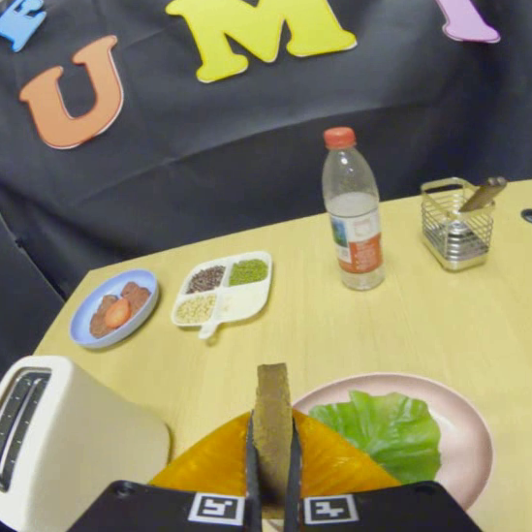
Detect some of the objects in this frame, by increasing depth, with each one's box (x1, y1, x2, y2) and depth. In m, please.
1. pink plate: [293, 373, 493, 510]; 0.198 m
2. clear plastic bottle: [322, 127, 384, 290]; 0.320 m
3. metal wire basket: [421, 177, 495, 270]; 0.382 m
4. white divided tray: [171, 251, 273, 339]; 0.437 m
5. blue bowl: [70, 269, 159, 349]; 0.469 m

